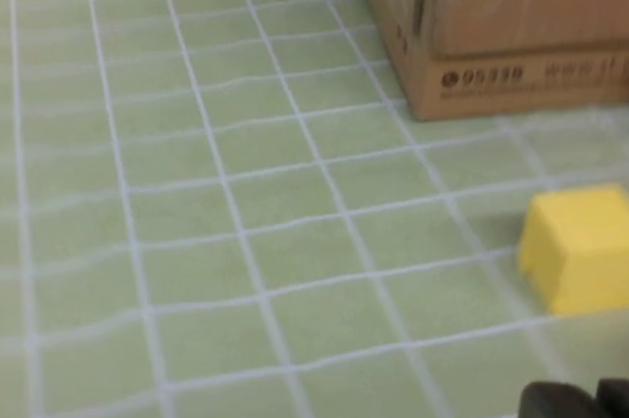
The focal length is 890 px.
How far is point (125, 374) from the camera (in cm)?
35.7
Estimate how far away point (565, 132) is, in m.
0.469
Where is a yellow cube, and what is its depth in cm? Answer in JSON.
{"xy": [586, 246], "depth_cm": 34.8}
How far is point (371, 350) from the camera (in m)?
0.360
